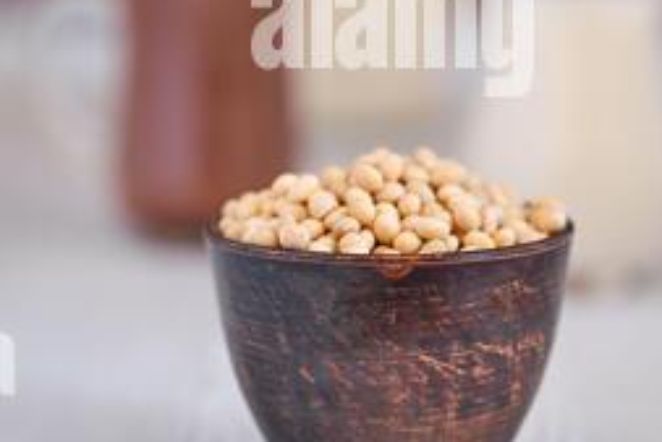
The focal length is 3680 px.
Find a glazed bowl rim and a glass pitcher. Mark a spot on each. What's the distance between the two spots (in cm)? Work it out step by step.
Glazed bowl rim: at (391, 257), depth ≈ 99.7 cm
Glass pitcher: at (605, 79), depth ≈ 126.3 cm
Gap across the image ≈ 8.7 cm
Depth gap = 126.3 - 99.7 = 26.6 cm
Straight-line distance = √(gap across the image² + depth gap²) = √(8.7² + 26.6²) = 28.0 cm
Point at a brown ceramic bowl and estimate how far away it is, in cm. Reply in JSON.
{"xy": [391, 357], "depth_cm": 100.4}
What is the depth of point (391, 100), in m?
1.61
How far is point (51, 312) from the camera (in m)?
1.25
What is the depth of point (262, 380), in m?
1.02
